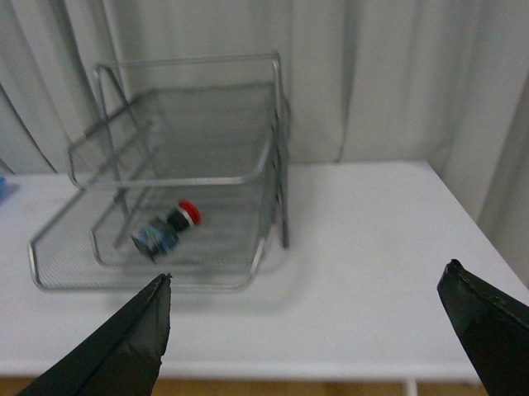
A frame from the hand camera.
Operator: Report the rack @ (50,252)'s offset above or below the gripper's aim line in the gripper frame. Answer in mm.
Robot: Go 164 mm down.
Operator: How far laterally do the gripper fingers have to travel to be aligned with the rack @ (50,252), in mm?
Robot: Should be 251 mm left.
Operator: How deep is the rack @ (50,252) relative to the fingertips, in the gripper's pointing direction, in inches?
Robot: Something like 8.4 in.
